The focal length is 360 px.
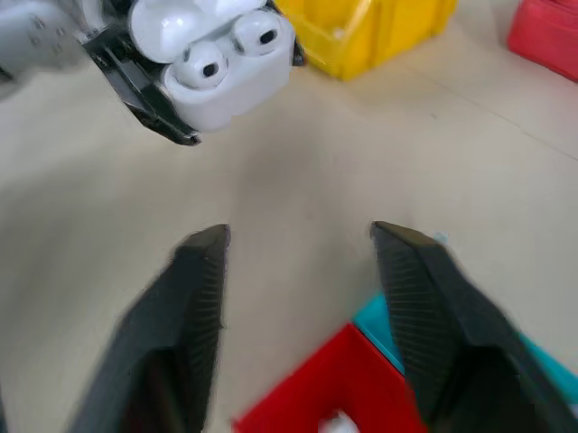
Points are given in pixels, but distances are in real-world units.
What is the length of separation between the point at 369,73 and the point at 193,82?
28.8 centimetres

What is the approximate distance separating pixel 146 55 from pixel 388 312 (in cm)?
11.4

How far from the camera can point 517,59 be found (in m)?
0.375

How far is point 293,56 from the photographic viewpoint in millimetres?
144

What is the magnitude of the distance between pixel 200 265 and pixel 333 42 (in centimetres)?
29.9

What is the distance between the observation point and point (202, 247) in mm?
79

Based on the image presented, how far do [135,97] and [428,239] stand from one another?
13.2cm

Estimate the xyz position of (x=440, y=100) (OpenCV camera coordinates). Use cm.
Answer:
(14.8, -11.0, 34.4)

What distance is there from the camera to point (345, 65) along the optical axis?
13.03 inches

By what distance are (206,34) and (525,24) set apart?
1.233 ft

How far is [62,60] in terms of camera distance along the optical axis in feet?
0.798

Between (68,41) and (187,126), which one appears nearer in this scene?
(187,126)

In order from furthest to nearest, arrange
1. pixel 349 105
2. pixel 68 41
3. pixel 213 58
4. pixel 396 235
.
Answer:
pixel 349 105
pixel 68 41
pixel 213 58
pixel 396 235

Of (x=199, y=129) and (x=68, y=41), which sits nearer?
(x=199, y=129)

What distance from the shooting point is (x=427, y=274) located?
0.070 m

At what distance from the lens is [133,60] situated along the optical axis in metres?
0.161

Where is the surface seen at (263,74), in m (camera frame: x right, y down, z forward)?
(-0.008, -0.052, 0.133)

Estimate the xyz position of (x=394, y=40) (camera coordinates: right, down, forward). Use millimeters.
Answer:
(105, -169, 346)

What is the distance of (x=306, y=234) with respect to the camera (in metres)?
0.254

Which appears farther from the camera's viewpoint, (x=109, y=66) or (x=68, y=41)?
(x=68, y=41)

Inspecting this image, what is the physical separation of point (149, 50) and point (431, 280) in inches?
4.55

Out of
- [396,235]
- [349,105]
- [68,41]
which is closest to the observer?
[396,235]

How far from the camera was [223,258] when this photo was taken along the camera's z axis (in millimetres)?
92
